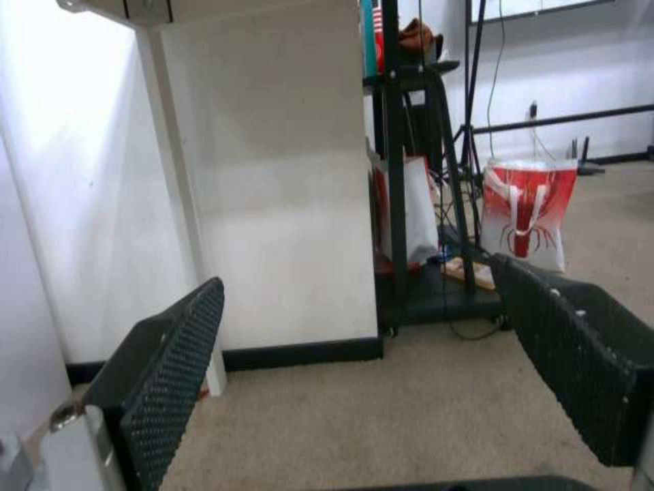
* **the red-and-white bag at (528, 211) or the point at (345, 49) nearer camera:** the point at (345, 49)
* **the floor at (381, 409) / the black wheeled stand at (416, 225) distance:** 0.469 m
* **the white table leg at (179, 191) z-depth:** 0.734 m
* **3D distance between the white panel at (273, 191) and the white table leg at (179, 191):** 0.217 m
